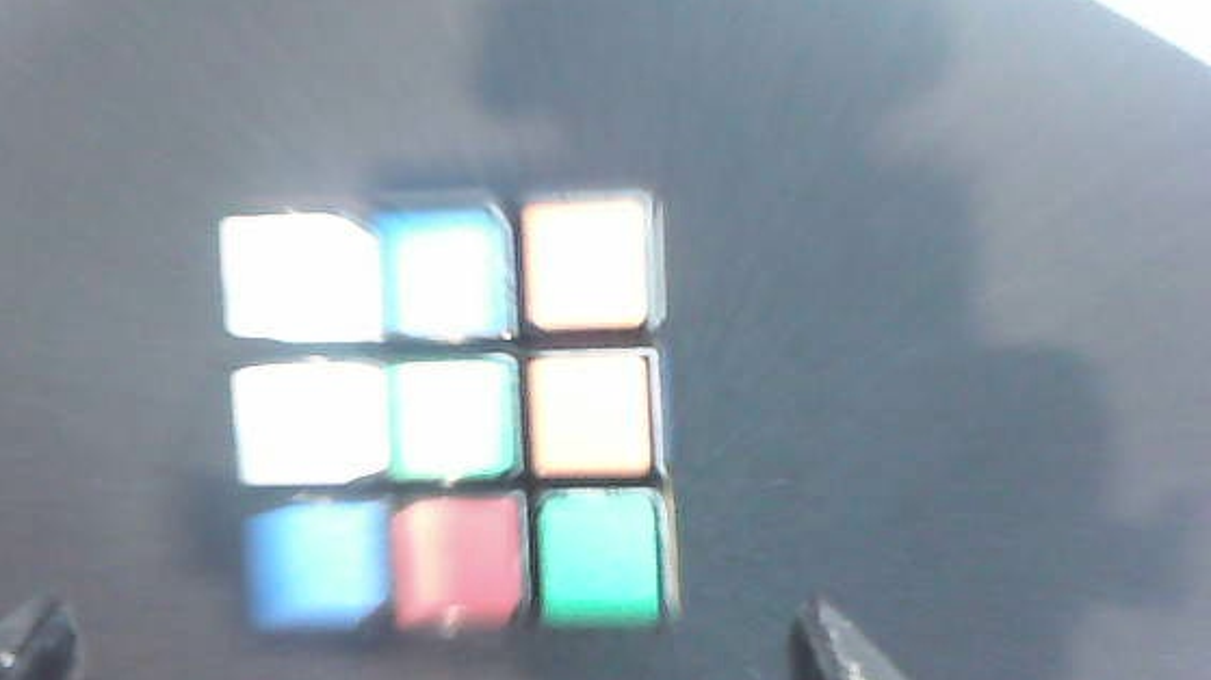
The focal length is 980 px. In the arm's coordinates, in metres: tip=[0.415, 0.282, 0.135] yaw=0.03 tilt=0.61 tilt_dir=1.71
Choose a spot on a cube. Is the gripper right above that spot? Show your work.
Cube: at (449, 412)
Spot straight below the gripper: (493, 533)
Offset right in the image ≈ -0.006 m
Offset up in the image ≈ 0.017 m
Image right, in the arm's axes = (cos(yaw), sin(yaw)) = (cos(0.03), sin(0.03)) = (1.000, 0.030)
Image up, in the arm's axes = (-sin(yaw), cos(yaw)) = (-0.030, 1.000)
Move = offset right × image right + offset up × image up = -0.006 × (1.000, 0.030) + 0.017 × (-0.030, 1.000) = (-0.007, 0.017) m
Target = tip + move = (0.415, 0.282) + (-0.007, 0.017) = (0.408, 0.299) m
Length of the move = √((-0.007)² + 0.017²) = 0.018 m
Lined up (within 0.02 m)? 0.018 < 0.02, so yes
